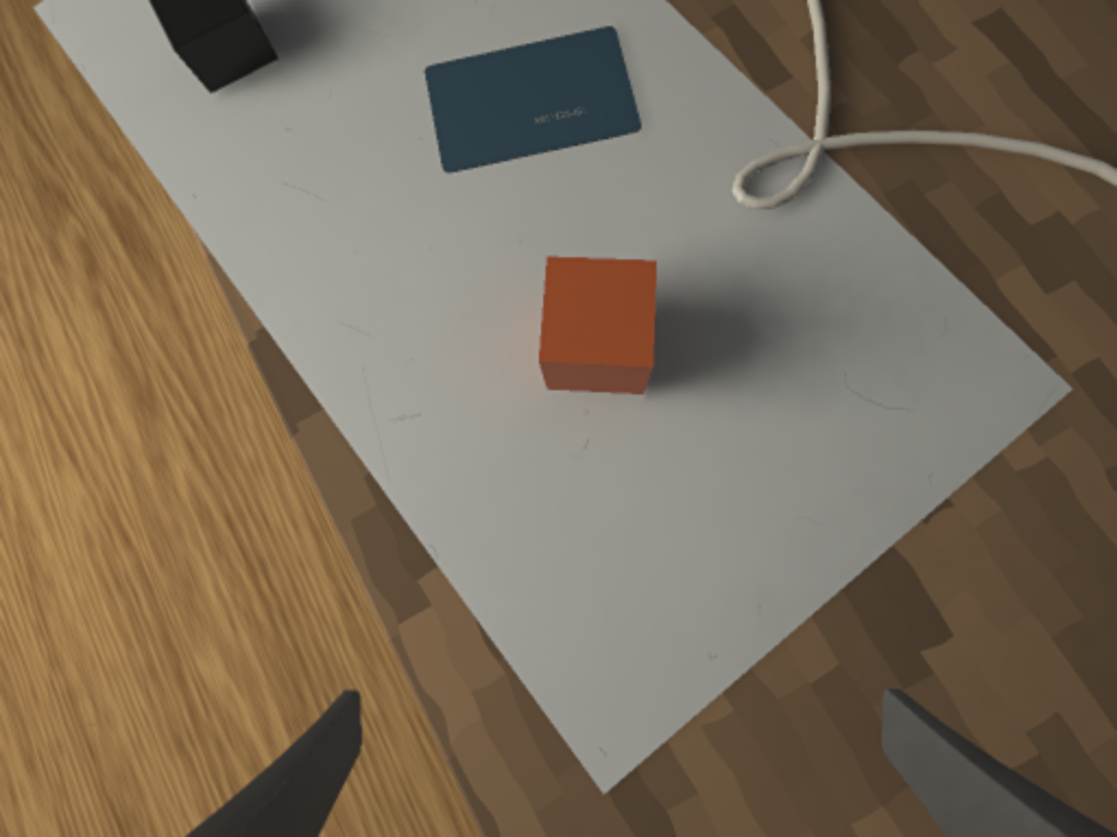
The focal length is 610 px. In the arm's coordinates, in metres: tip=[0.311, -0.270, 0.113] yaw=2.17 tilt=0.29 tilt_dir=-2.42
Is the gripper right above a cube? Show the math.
Cube: at (598, 323)
Spot straight below the gripper: (608, 645)
Error right in the image ≈ -0.001 m
Error up in the image ≈ 0.106 m
Image right, in the arm's axes = (cos(yaw), sin(yaw)) = (cos(2.17), sin(2.17)) = (-0.564, 0.826)
Image up, in the arm's axes = (-sin(yaw), cos(yaw)) = (-0.826, -0.564)
Move = error right × image right + error up × image up = -0.001 × (-0.564, 0.826) + 0.106 × (-0.826, -0.564) = (-0.087, -0.061) m
Target = tip + move = (0.311, -0.270) + (-0.087, -0.061) = (0.224, -0.331) m
Length of the move = √((-0.087)² + (-0.061)²) = 0.106 m
Lined up (within 0.02 m)? 0.106 ≥ 0.02, so no
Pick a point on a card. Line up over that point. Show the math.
Card: at (531, 99)
Spot straight below the gripper: (608, 645)
Error right in the image ≈ -0.027 m
Error up in the image ≈ 0.222 m
Image right, in the arm's axes = (cos(yaw), sin(yaw)) = (cos(2.17), sin(2.17)) = (-0.564, 0.826)
Image up, in the arm's axes = (-sin(yaw), cos(yaw)) = (-0.826, -0.564)
Move = error right × image right + error up × image up = -0.027 × (-0.564, 0.826) + 0.222 × (-0.826, -0.564) = (-0.168, -0.148) m
Target = tip + move = (0.311, -0.270) + (-0.168, -0.148) = (0.143, -0.418) m
Length of the move = √((-0.168)² + (-0.148)²) = 0.224 m
Lined up before moving (within 0.02 m)? 0.224 ≥ 0.02, so no
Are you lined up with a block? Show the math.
Block: at (214, 38)
Spot straight below the gripper: (608, 645)
Error right in the image ≈ -0.157 m
Error up in the image ≈ 0.240 m
Image right, in the arm's axes = (cos(yaw), sin(yaw)) = (cos(2.17), sin(2.17)) = (-0.564, 0.826)
Image up, in the arm's axes = (-sin(yaw), cos(yaw)) = (-0.826, -0.564)
Move = error right × image right + error up × image up = -0.157 × (-0.564, 0.826) + 0.240 × (-0.826, -0.564) = (-0.110, -0.265) m
Target = tip + move = (0.311, -0.270) + (-0.110, -0.265) = (0.201, -0.535) m
Length of the move = √((-0.110)² + (-0.265)²) = 0.287 m
Lined up (within 0.02 m)? 0.287 ≥ 0.02, so no
